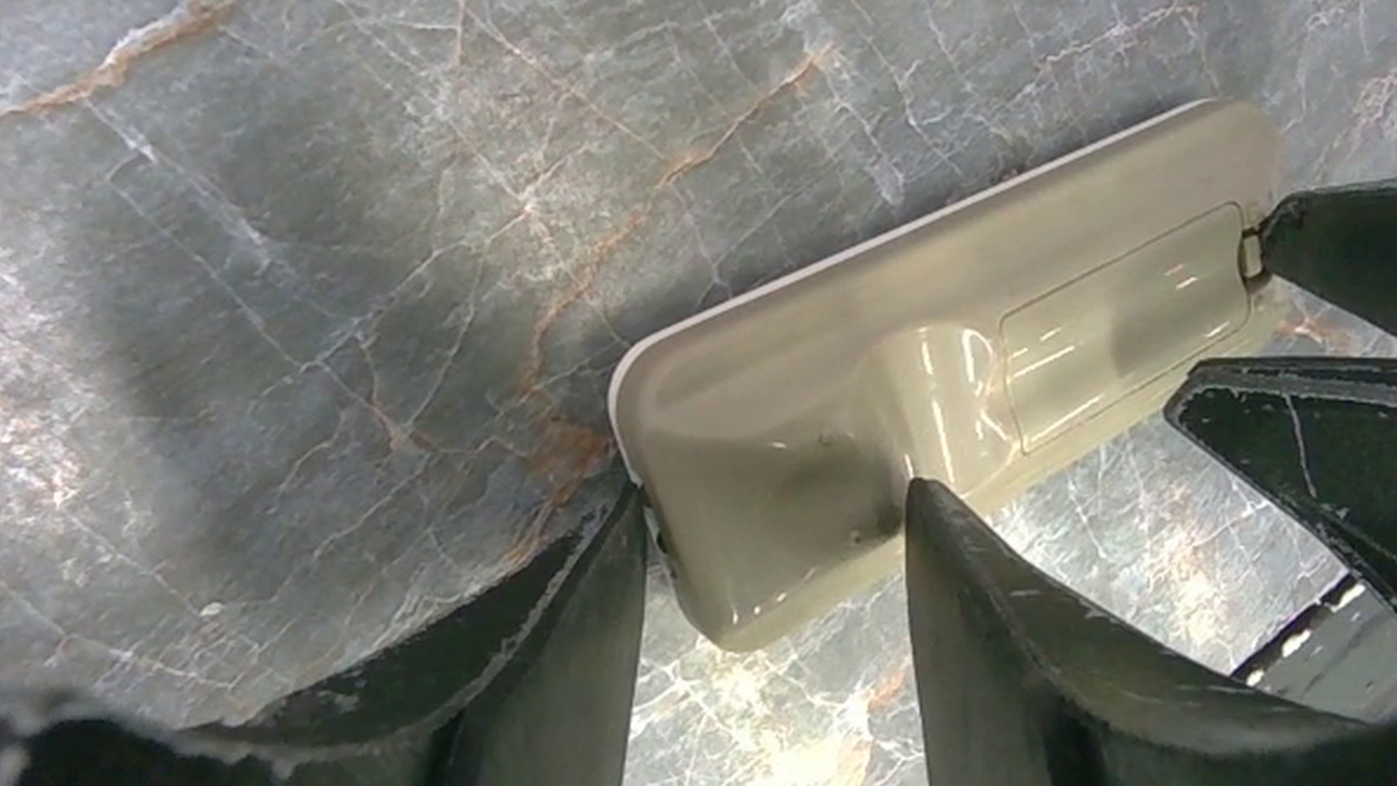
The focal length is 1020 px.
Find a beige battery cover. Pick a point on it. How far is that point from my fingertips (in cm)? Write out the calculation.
Where the fingertips would meet: pixel (771, 507), depth ≈ 14.9 cm
Beige battery cover: pixel (953, 354), depth ≈ 15.0 cm
Ahead = object depth − fingertip depth = 15.0 − 14.9 = 0.1 cm
Right of the fingertips ≈ 2.7 cm
Down from the fingertips ≈ -2.2 cm
Total distance = √(ahead² + right² + down²) = √(0.1² + 2.7² + (-2.2)²) = 3.5 cm
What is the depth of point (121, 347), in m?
0.115
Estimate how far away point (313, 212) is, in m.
0.122
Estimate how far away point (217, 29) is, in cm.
11.2
